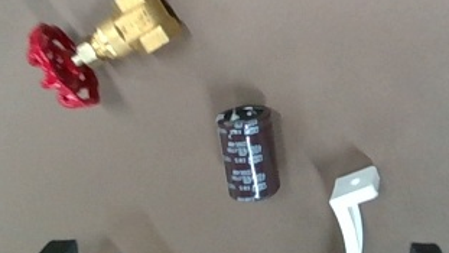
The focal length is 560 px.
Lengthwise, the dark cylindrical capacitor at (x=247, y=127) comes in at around 5.2 centimetres.
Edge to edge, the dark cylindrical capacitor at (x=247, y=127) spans 2.7 centimetres.
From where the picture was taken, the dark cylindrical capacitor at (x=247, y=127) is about 29.6 centimetres away.
